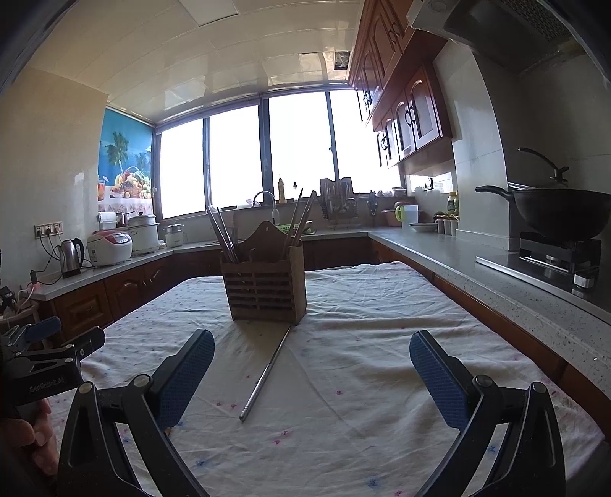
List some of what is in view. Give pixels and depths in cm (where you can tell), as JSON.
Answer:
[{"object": "metal chopstick", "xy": [265, 373], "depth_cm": 26.9}, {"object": "black wok", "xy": [553, 210]}]

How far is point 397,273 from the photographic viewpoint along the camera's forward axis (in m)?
0.656

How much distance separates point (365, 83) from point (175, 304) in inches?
74.95

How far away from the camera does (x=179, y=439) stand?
0.151m

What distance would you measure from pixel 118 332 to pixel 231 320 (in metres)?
0.270

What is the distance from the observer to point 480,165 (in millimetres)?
650

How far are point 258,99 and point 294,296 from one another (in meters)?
2.395

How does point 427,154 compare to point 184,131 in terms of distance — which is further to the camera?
point 184,131

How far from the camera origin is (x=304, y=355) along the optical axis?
30.9 cm

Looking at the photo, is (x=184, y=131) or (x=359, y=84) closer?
(x=359, y=84)

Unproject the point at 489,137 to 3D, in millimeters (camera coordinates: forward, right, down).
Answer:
(544, 614, -430)

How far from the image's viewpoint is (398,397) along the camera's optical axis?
20.3 cm

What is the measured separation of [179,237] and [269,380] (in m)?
1.939

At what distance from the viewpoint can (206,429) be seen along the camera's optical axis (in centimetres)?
17.2

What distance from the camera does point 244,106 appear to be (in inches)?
78.36

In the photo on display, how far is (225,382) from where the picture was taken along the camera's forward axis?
25.2 cm

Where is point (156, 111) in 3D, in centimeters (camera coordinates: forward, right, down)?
(174.5, -167.1, -163.6)

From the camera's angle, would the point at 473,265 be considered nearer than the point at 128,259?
Yes
